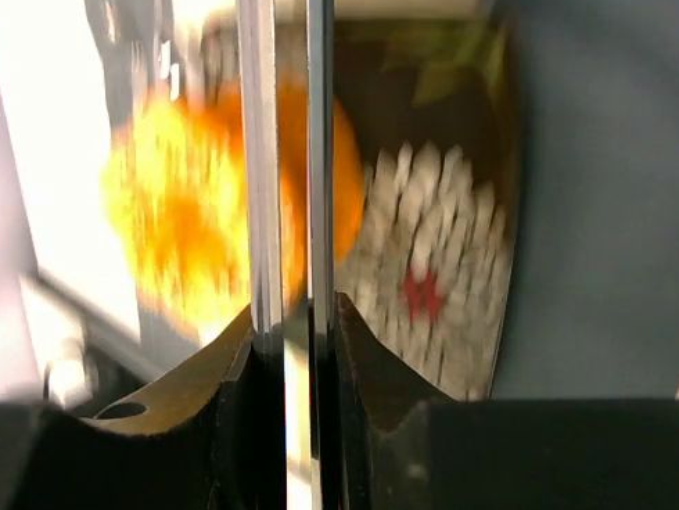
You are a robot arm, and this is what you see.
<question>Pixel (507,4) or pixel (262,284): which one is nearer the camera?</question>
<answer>Pixel (262,284)</answer>
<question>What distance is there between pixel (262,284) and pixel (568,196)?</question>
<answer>0.160 m</answer>
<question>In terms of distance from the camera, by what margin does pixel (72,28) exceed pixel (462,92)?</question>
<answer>0.216 m</answer>
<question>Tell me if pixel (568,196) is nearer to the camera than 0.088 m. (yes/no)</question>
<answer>No</answer>
